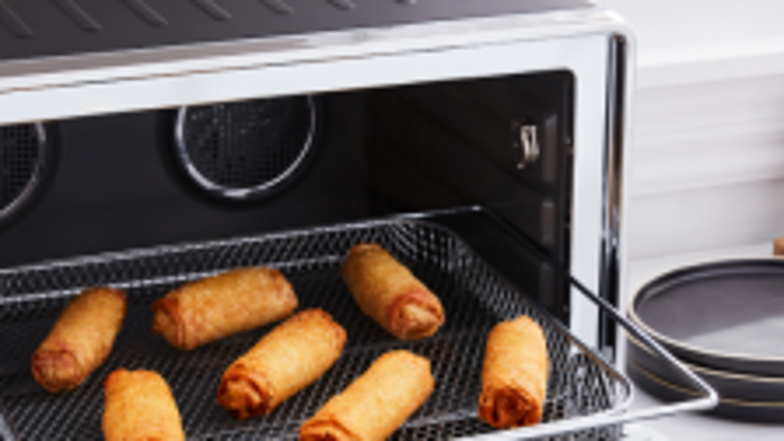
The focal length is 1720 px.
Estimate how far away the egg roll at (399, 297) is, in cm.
118.8
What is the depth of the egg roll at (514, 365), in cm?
104.1
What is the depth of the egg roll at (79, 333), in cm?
113.2
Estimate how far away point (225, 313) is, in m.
1.186
